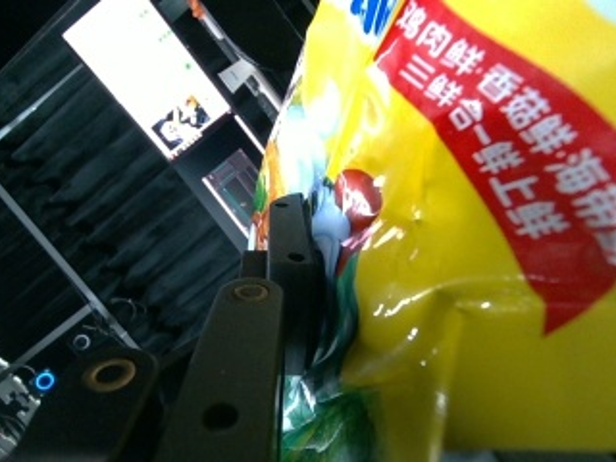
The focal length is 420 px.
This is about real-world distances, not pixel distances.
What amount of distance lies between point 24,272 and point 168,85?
125.2 centimetres

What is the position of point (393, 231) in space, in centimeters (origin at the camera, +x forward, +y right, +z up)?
(8.3, 1.7, 0.0)

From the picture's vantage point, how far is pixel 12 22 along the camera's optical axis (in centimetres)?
93.2

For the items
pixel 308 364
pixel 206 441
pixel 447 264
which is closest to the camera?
pixel 206 441

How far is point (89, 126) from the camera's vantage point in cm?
206.4

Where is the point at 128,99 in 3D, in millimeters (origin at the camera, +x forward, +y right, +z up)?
(1732, -767, 562)

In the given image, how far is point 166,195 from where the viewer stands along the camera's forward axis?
2086mm

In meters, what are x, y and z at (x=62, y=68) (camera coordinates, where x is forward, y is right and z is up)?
(2.039, -1.246, 0.826)

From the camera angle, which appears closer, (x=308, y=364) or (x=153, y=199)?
(x=308, y=364)

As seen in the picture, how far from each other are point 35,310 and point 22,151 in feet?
2.713

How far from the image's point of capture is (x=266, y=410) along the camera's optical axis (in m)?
0.056

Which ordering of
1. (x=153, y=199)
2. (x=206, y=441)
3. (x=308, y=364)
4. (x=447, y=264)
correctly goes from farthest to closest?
(x=153, y=199), (x=308, y=364), (x=447, y=264), (x=206, y=441)

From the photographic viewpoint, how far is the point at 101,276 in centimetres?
206.9

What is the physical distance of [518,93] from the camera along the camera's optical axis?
0.225 feet

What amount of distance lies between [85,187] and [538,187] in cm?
233.1

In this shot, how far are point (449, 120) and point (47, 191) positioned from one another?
7.934ft

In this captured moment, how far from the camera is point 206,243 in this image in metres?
2.099

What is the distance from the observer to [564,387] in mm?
65

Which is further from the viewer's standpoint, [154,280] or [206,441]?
[154,280]

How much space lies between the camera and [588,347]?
0.064 meters

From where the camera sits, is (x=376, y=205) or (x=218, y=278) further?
(x=218, y=278)

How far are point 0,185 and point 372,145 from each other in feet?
8.299

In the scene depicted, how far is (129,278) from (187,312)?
0.343 metres
